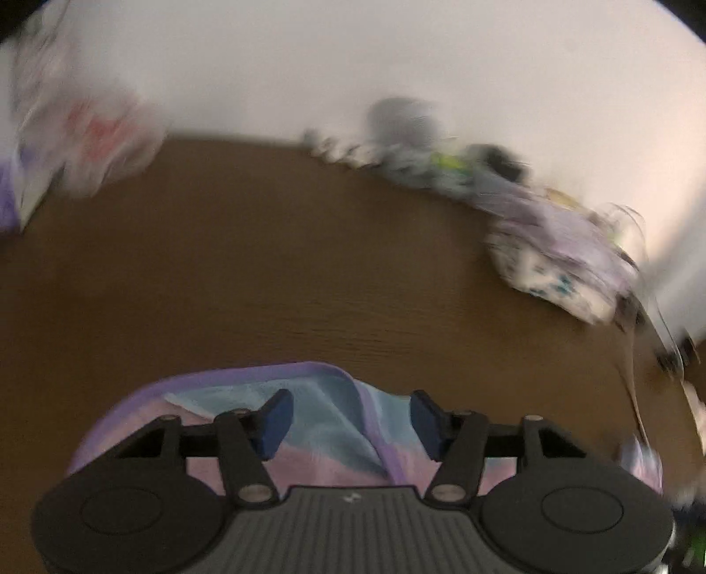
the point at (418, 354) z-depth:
11 inches.
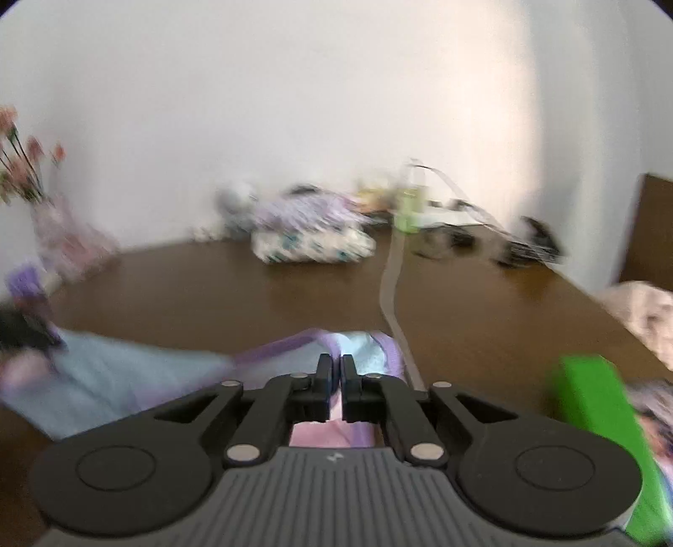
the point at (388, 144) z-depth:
27 inches.
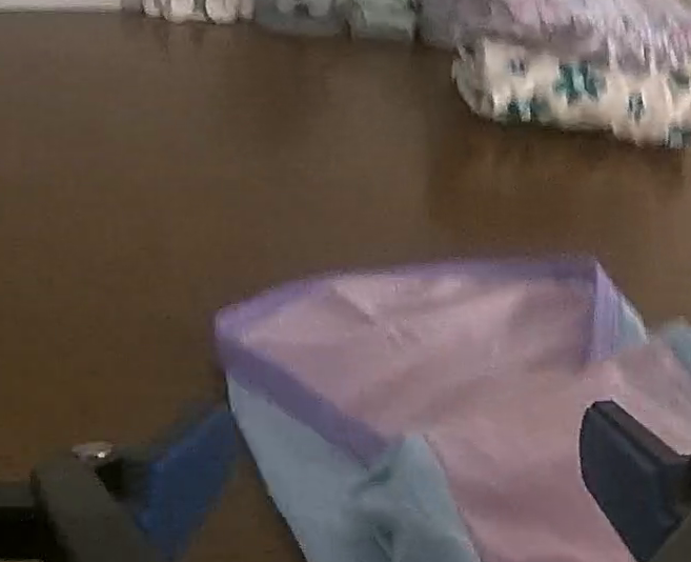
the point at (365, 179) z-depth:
17 inches.
